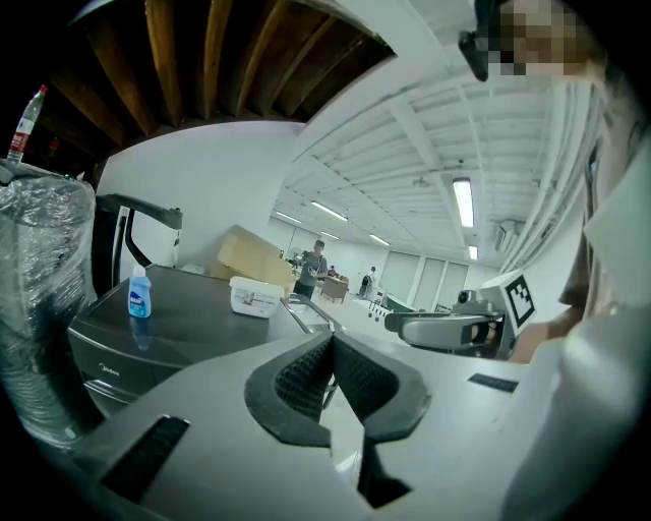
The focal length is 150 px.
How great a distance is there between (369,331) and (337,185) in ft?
10.046

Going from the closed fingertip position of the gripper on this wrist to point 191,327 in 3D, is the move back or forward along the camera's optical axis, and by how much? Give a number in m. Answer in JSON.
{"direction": "forward", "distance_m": 0.155}

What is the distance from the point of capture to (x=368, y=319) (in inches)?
121.96

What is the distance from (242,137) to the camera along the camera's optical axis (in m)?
1.158

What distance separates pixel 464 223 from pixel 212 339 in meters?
2.876

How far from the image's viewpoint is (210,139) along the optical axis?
3.201 feet

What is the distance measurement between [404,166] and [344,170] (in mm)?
1032

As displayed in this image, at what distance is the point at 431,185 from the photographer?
1.924 meters

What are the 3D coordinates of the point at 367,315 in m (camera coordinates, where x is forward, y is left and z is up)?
(3.139, -0.858, -1.256)

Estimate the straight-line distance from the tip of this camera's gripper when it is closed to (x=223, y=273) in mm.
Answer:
968

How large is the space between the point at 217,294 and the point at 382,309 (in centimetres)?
316.6

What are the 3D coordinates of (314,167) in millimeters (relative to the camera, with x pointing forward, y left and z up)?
(2414, 227, 1566)

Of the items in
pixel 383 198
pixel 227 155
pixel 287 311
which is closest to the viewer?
pixel 287 311

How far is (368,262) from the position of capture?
16.633ft

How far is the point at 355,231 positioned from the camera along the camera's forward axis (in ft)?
16.486

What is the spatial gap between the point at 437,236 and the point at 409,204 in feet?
5.585

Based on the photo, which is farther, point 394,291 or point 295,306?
point 394,291

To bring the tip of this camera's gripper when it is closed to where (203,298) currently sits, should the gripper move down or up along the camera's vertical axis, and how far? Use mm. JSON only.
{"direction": "down", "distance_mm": 79}

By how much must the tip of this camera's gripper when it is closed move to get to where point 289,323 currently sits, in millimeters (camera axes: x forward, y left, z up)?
(361, 134, -160)

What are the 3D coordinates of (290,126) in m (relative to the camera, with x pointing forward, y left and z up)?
(1.415, 0.431, 1.510)

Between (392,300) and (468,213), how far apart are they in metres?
3.714

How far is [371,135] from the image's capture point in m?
1.501

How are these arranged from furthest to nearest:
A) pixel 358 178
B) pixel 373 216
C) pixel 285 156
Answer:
pixel 373 216, pixel 358 178, pixel 285 156

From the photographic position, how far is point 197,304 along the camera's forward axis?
36.0 centimetres

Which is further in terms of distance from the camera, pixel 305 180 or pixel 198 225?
pixel 305 180

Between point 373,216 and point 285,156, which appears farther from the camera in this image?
point 373,216

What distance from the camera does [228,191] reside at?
49.83 inches
